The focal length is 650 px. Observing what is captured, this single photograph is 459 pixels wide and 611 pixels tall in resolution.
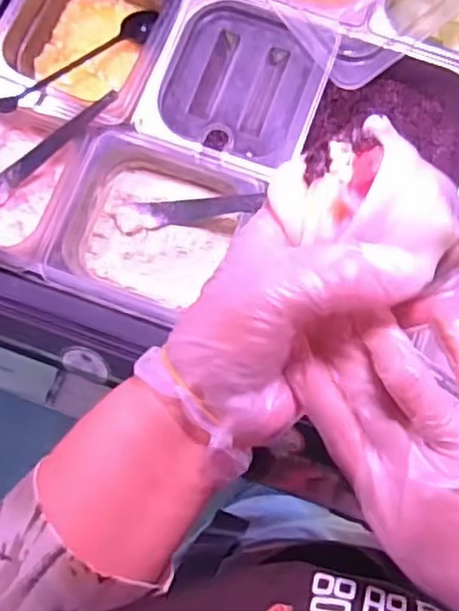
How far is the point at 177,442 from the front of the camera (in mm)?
289

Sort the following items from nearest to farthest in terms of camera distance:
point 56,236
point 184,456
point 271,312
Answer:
point 271,312 < point 184,456 < point 56,236

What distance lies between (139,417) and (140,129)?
0.396 meters

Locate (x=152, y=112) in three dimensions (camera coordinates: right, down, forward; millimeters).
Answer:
(-76, -189, 625)

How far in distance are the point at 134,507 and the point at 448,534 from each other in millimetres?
130

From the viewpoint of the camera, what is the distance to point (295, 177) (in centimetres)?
30.5

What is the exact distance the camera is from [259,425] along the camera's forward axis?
289 mm

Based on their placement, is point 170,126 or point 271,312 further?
point 170,126

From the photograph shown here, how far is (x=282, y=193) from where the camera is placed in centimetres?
30.7

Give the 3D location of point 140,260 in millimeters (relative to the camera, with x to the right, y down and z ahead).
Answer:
(-87, -45, 649)

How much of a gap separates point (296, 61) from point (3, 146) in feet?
1.027

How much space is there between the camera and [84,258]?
655mm

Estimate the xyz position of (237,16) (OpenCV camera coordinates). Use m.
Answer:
(0.006, -0.290, 0.624)

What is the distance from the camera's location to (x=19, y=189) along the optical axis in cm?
66.7

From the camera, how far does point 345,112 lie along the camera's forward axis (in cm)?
66.0

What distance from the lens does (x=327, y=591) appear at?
31.3 centimetres

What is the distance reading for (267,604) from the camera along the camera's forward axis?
0.305m

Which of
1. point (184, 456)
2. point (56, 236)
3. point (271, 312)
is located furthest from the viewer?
point (56, 236)

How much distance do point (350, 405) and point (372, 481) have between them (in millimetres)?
32

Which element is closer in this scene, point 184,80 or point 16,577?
point 16,577

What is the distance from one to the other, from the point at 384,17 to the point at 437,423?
476 millimetres

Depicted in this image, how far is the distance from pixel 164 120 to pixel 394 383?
0.435m

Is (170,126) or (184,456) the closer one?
(184,456)
